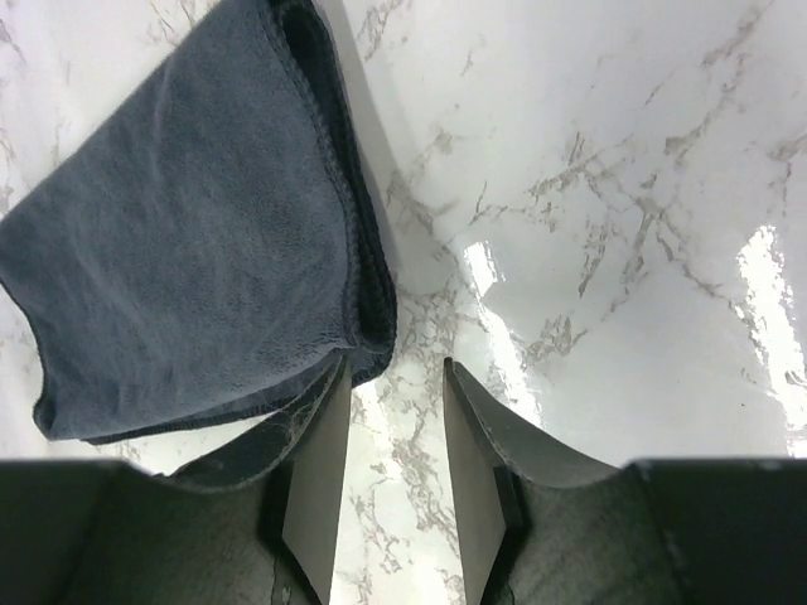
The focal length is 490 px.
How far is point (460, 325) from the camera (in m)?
0.197
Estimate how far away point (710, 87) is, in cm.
14.0
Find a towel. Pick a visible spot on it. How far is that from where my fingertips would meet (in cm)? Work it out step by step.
Where the fingertips would meet: pixel (394, 372), depth ≈ 14.9 cm
Towel: pixel (194, 270), depth ≈ 24.0 cm
Forward = object depth - fingertip depth = 24.0 - 14.9 = 9.1 cm
Right of the fingertips ≈ -9.9 cm
Down from the fingertips ≈ -3.7 cm
Distance = √(forward² + right² + down²) = √(9.1² + (-9.9)² + (-3.7)²) = 13.9 cm
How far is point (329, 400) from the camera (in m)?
0.110
